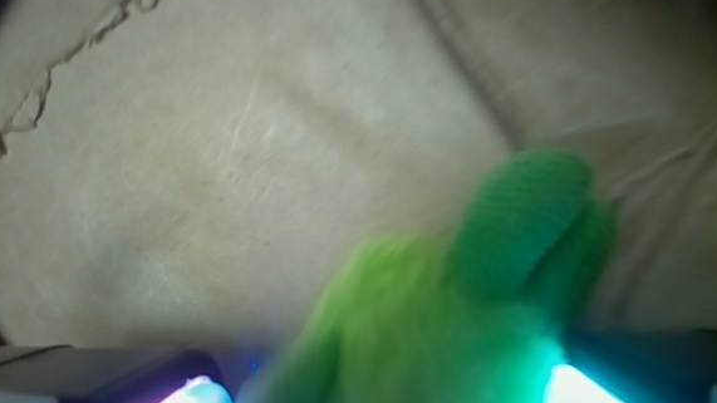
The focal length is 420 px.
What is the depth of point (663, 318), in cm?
7.5
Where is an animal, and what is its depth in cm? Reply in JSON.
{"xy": [413, 374], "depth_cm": 7.2}
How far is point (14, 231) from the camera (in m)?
0.075
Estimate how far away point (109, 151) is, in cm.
7.4
